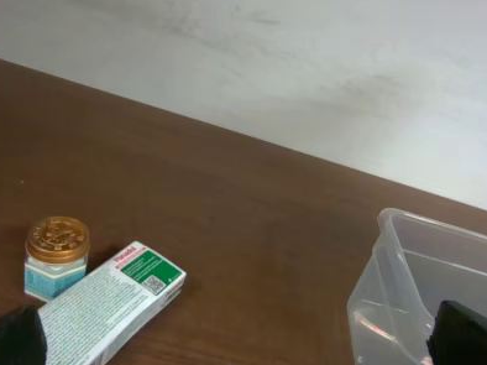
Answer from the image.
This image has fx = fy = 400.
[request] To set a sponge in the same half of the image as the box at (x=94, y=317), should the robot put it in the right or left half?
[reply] Left.
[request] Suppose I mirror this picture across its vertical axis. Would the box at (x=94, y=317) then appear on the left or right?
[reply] Right.
